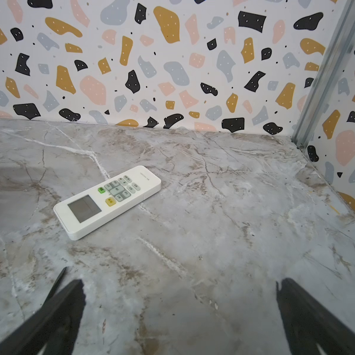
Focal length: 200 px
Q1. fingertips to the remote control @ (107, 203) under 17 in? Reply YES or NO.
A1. YES.

